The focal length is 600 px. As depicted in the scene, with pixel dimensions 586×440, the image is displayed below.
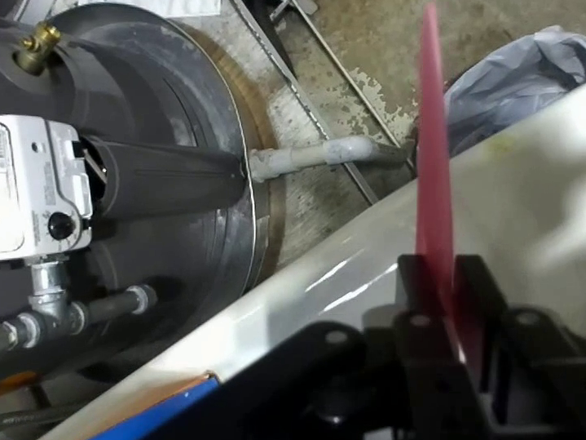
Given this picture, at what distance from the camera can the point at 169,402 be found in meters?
0.246

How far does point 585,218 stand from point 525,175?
30 mm

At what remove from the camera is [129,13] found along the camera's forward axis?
0.930 m

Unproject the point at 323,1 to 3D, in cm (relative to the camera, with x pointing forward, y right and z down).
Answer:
(125.0, 6.4, -45.8)

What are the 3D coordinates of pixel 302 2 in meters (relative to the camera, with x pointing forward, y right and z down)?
(1.214, 0.021, -0.441)

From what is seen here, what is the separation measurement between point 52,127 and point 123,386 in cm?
30.8

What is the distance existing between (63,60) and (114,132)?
97mm

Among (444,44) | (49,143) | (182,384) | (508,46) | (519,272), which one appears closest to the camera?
(519,272)

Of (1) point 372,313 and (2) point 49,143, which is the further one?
(2) point 49,143

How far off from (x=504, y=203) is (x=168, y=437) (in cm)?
17.6

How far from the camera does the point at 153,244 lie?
0.744m

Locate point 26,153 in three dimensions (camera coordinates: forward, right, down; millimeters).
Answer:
(495, -212, -53)

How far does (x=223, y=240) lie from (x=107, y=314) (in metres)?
0.277

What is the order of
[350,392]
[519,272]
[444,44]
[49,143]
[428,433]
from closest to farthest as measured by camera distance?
1. [428,433]
2. [350,392]
3. [519,272]
4. [49,143]
5. [444,44]

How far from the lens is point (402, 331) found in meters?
0.122

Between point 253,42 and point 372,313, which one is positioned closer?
point 372,313

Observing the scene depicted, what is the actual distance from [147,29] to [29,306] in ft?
1.683

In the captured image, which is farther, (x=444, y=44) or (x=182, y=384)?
(x=444, y=44)

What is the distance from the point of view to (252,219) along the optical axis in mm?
830

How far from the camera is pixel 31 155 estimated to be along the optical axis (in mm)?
499

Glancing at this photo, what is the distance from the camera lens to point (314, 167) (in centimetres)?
82.8

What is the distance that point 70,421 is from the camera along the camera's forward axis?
329 millimetres

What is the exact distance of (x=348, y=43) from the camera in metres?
1.229
